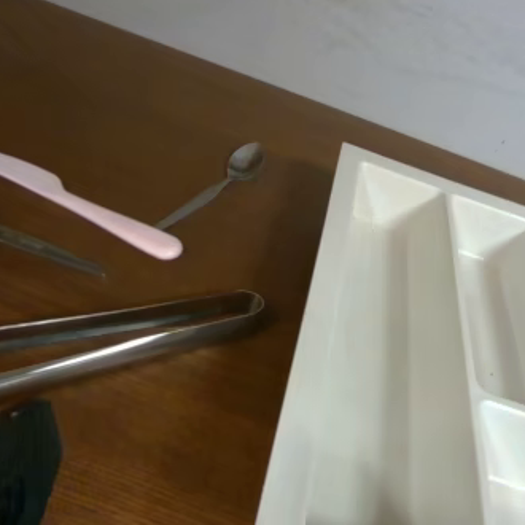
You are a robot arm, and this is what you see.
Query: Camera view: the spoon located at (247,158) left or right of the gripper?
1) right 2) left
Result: 2)
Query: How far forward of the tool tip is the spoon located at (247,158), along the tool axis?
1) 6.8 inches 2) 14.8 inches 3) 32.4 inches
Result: 2)
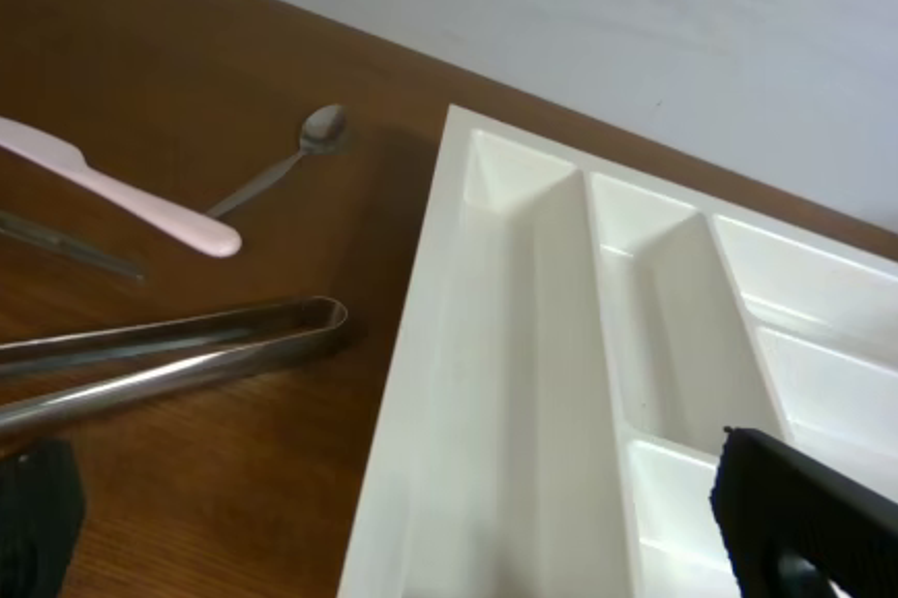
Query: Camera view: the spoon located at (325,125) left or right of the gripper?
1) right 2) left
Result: 2)
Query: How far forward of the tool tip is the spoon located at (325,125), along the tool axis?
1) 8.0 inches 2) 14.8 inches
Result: 2)
